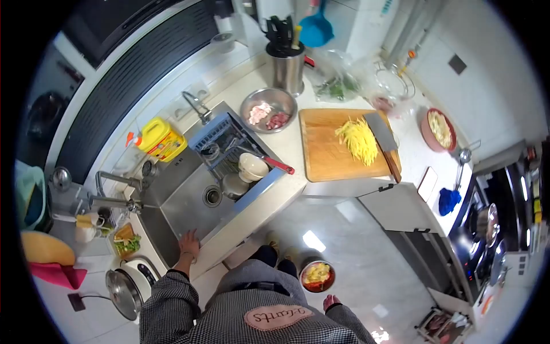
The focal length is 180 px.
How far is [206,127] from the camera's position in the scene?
0.674m

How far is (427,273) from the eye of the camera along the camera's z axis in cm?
90.8

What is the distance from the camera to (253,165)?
674 mm

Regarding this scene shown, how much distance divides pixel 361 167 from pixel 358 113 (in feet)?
0.790

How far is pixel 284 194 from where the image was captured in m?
0.612

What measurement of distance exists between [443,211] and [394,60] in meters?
0.848

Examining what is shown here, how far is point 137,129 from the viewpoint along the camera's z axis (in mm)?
529

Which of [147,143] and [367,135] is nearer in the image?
[147,143]

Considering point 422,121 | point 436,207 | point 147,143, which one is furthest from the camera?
point 422,121

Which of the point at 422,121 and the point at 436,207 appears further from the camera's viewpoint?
the point at 422,121

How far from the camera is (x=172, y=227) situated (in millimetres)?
801

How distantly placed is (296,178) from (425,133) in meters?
0.695

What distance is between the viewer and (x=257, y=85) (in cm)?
71.6

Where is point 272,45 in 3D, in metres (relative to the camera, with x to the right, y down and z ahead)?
(-0.039, -0.446, 0.456)

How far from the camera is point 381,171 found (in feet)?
1.933

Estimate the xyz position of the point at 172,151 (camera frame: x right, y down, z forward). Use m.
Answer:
(-0.450, -0.120, 0.601)

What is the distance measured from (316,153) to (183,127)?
1.927ft

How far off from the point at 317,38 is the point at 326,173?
59.8 centimetres

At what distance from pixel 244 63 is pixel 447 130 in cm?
102.4

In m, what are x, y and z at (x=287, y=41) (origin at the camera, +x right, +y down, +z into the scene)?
(0.008, -0.487, 0.474)

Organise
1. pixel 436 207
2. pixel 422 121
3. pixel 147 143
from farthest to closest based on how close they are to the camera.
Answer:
pixel 422 121 → pixel 436 207 → pixel 147 143

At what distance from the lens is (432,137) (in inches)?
25.33

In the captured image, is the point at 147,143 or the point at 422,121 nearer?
the point at 147,143
